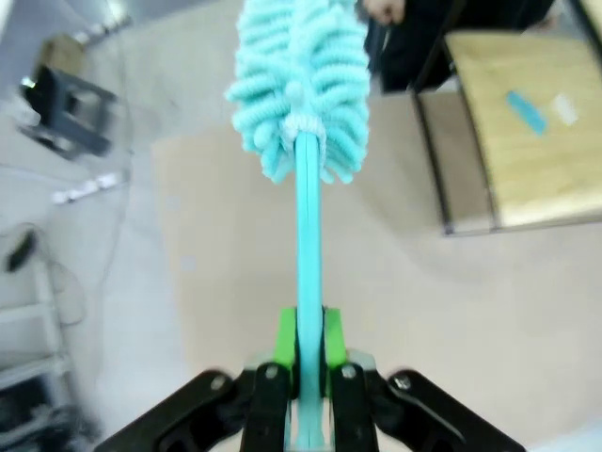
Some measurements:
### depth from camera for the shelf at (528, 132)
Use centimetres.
around 26.8 cm

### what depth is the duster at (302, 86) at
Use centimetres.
around 14.2 cm

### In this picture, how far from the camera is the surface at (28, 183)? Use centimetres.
around 150.1 cm

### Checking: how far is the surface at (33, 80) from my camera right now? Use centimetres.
around 102.8 cm

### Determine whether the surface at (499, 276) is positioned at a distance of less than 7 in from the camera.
no

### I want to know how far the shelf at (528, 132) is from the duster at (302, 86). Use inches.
around 9.8 in

